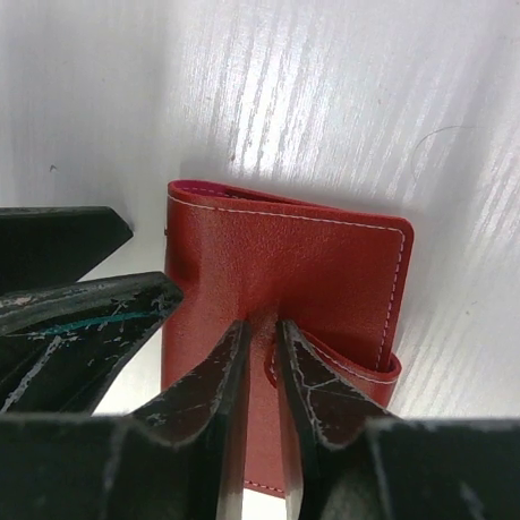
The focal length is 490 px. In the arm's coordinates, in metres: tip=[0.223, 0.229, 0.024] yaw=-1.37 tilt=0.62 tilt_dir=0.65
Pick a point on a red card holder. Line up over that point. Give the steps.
Red card holder: pixel (274, 257)
Going straight down, the gripper lands at: (269, 319)
Gap right in the image ≈ 0.001 m
Gap up in the image ≈ 0.021 m
Image right, in the arm's axes = (cos(yaw), sin(yaw)) = (cos(-1.37), sin(-1.37)) = (0.199, -0.980)
Image up, in the arm's axes = (-sin(yaw), cos(yaw)) = (0.980, 0.199)
Move = gap right · image right + gap up · image up = 0.001 · (0.199, -0.980) + 0.021 · (0.980, 0.199) = (0.021, 0.003) m
Target = tip + move = (0.223, 0.229) + (0.021, 0.003) = (0.244, 0.232) m
Length of the move = √(0.021² + 0.003²) = 0.021 m
Lined up before the move (within 0.02 m)? 0.021 ≥ 0.02, so no
